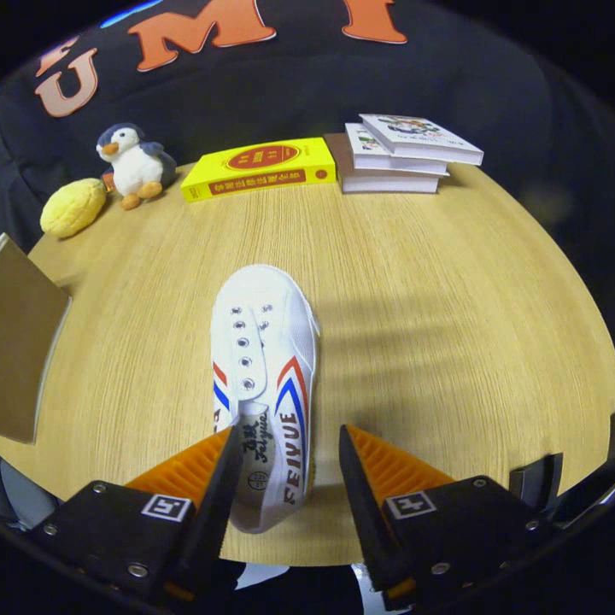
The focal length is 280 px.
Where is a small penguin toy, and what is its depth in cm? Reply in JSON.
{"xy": [132, 164], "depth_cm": 41.6}
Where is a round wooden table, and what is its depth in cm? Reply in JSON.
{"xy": [433, 342], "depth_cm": 23.4}
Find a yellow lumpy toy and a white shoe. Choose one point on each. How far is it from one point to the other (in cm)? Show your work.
Yellow lumpy toy: pixel (73, 207), depth: about 42.1 cm
White shoe: pixel (264, 376), depth: about 17.3 cm
Gap in the image plane: about 54.4 cm
Depth gap = 42.1 - 17.3 = 24.8 cm
Total distance = sqrt(gap in the image plane^2 + depth gap^2) = sqrt(54.4^2 + 24.8^2) = 59.8 cm
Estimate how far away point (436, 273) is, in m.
0.277
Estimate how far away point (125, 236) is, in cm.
41.8
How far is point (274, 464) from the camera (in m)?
0.141
